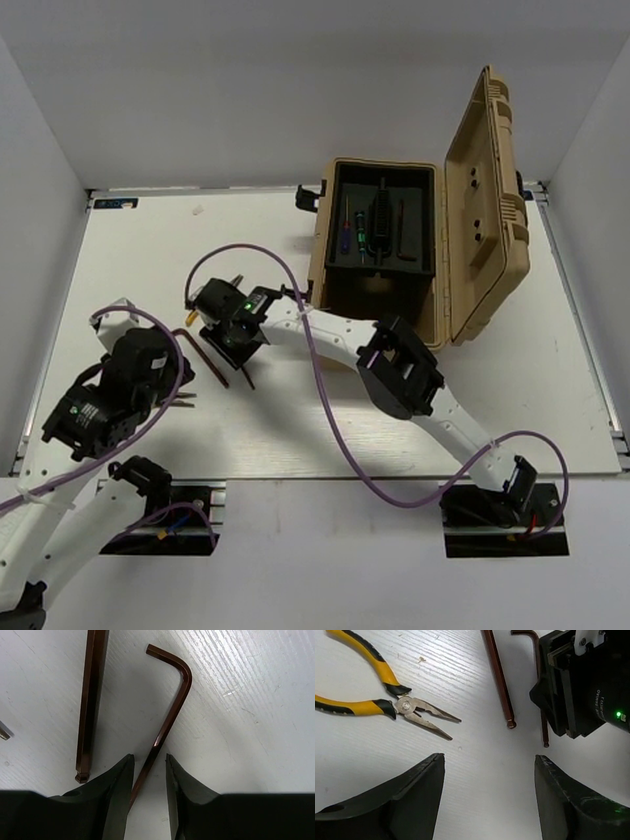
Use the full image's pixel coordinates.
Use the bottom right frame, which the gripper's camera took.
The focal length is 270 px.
**Along the approach axis only, how far from the fingertips to the longer rod near (488, 644)?**
Roughly 18.6 centimetres.

